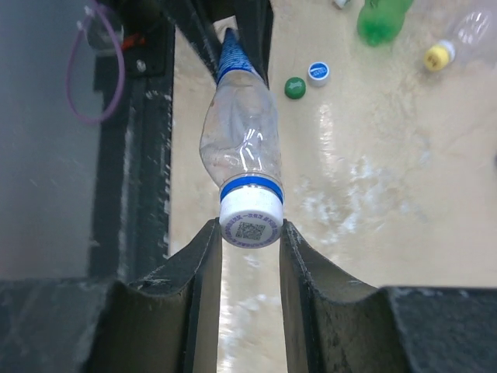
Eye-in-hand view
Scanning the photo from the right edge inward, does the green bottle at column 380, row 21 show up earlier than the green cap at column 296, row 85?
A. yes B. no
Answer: A
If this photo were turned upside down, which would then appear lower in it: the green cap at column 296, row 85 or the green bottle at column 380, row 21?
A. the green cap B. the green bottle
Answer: B
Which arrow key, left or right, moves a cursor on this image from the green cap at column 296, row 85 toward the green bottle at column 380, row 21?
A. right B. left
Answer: A
